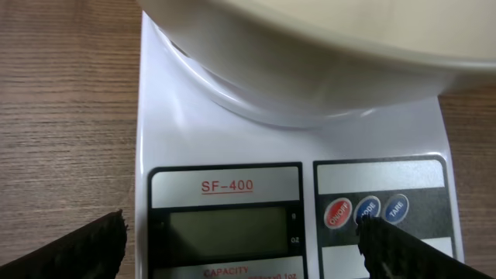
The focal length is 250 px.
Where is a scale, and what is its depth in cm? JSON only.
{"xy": [256, 190], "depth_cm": 11.1}
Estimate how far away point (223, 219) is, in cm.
10.8
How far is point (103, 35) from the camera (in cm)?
14.4
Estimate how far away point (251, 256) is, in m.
0.108
